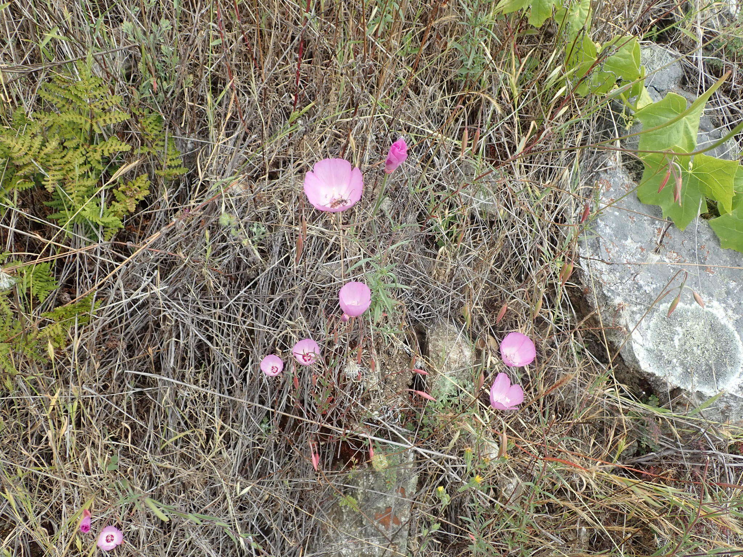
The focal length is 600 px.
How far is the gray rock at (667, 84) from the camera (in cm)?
69.7
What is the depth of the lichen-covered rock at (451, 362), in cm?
59.5
